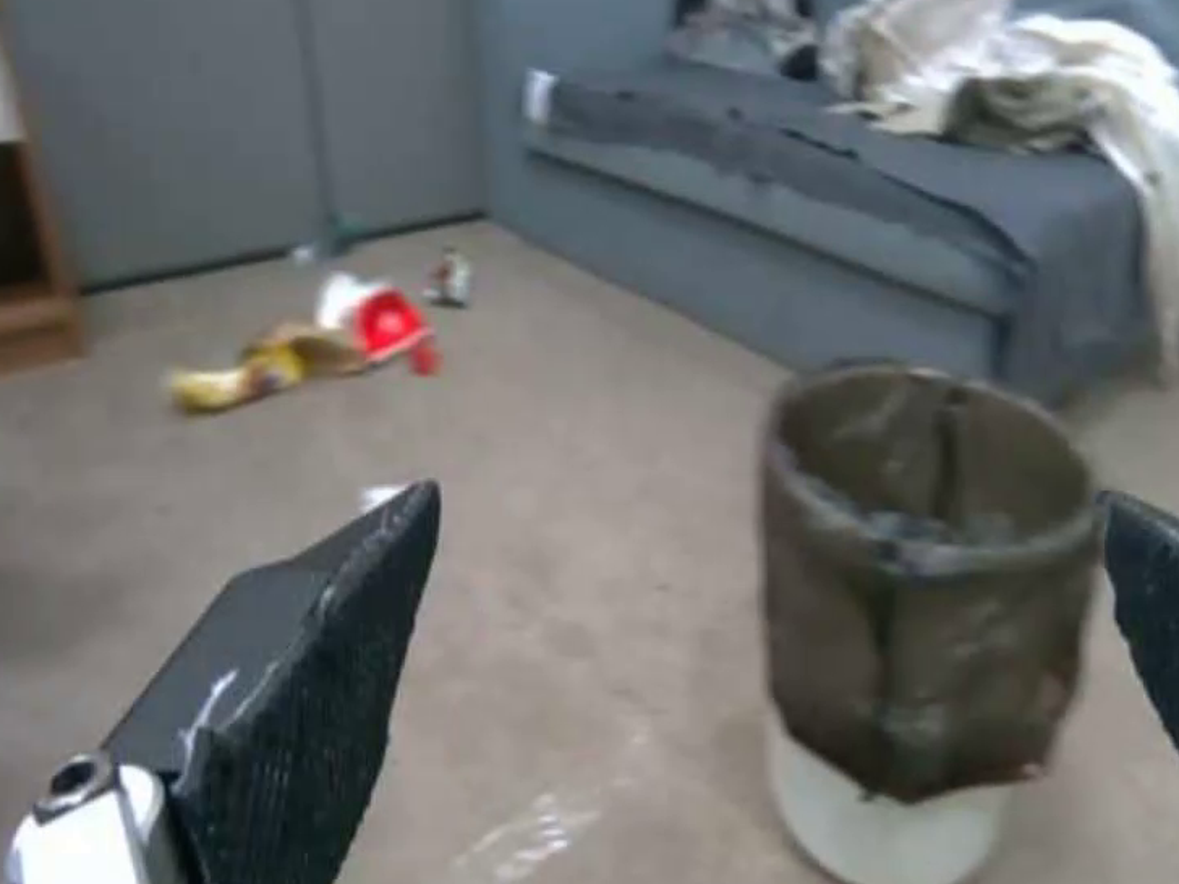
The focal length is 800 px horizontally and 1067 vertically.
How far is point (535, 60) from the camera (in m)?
1.77
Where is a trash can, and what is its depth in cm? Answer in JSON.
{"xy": [922, 616], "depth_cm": 47.1}
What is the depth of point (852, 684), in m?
0.51
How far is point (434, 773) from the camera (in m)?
0.66
